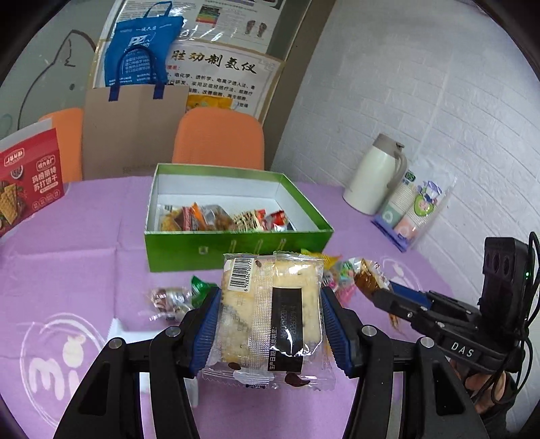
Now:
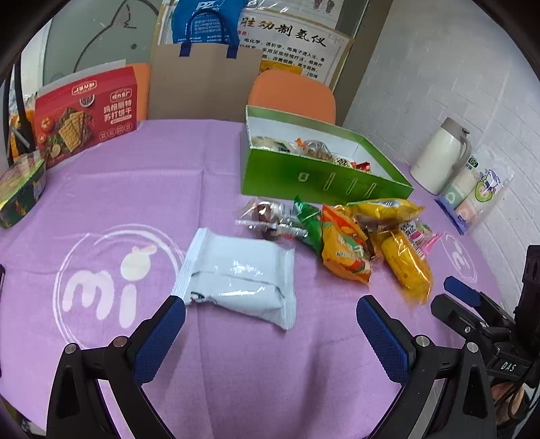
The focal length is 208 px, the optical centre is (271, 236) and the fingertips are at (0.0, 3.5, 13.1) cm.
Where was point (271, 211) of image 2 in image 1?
[167, 303]
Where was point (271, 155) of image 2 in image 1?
[166, 237]
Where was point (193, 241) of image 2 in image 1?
[110, 331]
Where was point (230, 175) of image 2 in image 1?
[140, 250]
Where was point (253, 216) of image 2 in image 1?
[153, 308]
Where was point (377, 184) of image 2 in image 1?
[287, 239]
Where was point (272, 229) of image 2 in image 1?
[170, 317]
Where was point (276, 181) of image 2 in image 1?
[180, 256]
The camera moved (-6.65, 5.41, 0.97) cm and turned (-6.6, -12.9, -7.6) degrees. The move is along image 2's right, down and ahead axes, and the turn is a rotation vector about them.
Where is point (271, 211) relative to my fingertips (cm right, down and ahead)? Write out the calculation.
Match in image 1: (167, 303)
Lens distortion: too large to triangulate
Depth ≈ 20.0 cm
Right of the camera = (x − centre x) × depth / focal length = (271 − 271) × 20.0 / 208 = 0.0 cm
Down from the camera = (y − centre y) × depth / focal length = (211 − 236) × 20.0 / 208 = -2.4 cm
Offset = (right, down, depth) − fingertips = (0.0, -2.4, 20.0) − (0.0, 3.5, 13.1) = (0.0, -5.9, 6.9) cm
If I closed now, would that point be between the fingertips? no
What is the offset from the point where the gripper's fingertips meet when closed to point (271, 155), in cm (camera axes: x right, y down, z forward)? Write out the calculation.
Match in image 1: (166, 237)
Lens distortion: too large to triangulate
Depth ≈ 22.5 cm
Right of the camera ≈ 0.1 cm
Down from the camera ≈ -9.3 cm
Offset = (right, down, depth) − fingertips = (0.1, -9.3, 22.5) − (0.0, 3.5, 13.1) = (0.1, -12.8, 9.4) cm
If I closed now, would that point be between the fingertips? no
